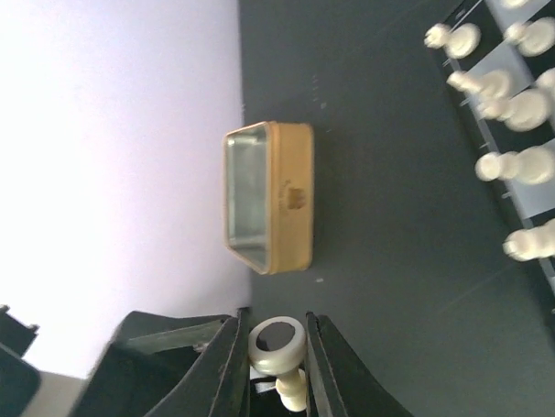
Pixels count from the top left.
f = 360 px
the camera and the surface at [81, 65] less than 100 cm apart?
1. Yes
2. No
1.

Work out whether the surface at [431, 369] or the surface at [163, 292] is the more distant one.
1. the surface at [163, 292]
2. the surface at [431, 369]
1.

What is the range offset of the surface at [12, 188] behind the surface at [133, 325]?
1. 38.6 cm
2. 70.0 cm
1.

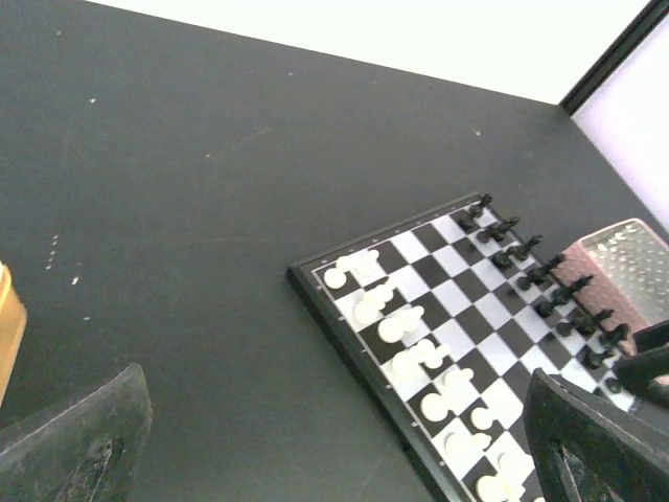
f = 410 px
the camera and the surface at [483, 365] less than 20 cm apart?
1. No
2. Yes
1.

Work out whether the surface at [148, 453] or the surface at [97, 242] is the more distant one.
1. the surface at [148, 453]
2. the surface at [97, 242]
2.

What is the range offset of the surface at [182, 358] behind the surface at [47, 393]?
1. 7.0 cm
2. 12.3 cm
3. 2.3 cm
4. 4.0 cm
4.

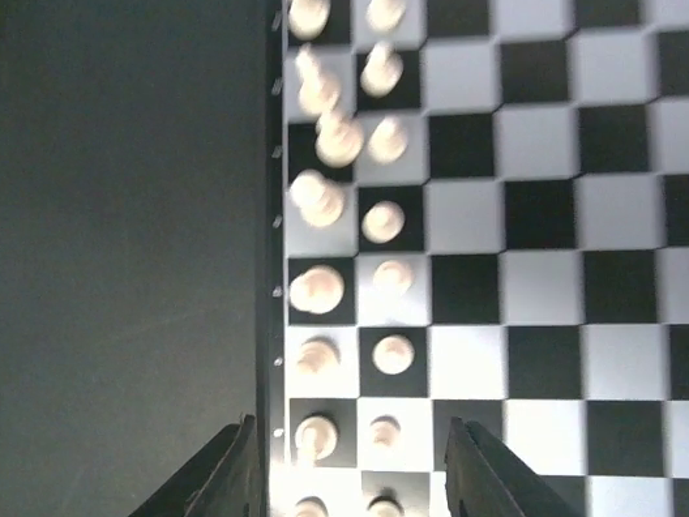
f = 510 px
the camera and the surface at [273, 28] less than 19 cm apart?
1. Yes
2. No
2.

Work out whether the surface at [424, 367] or the surface at [184, 491] is the more distant one.
1. the surface at [424, 367]
2. the surface at [184, 491]
1.

What is the range offset of the surface at [141, 243] behind the surface at [670, 287]?
1. 10.7 cm
2. 7.1 cm
3. 4.7 cm
4. 3.1 cm
3.

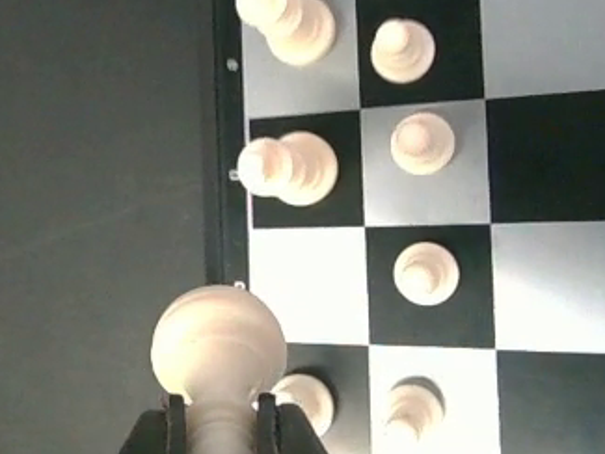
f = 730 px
the camera and the surface at [268, 231] less than 40 cm apart?
1. No
2. Yes
2.

Work out whether the surface at [23, 274] or the surface at [574, 160] is the more distant one.
1. the surface at [23, 274]
2. the surface at [574, 160]
1.

What is the range offset of the surface at [64, 352] behind the surface at [546, 369]?
1. 3.2 cm
2. 5.3 cm
2.

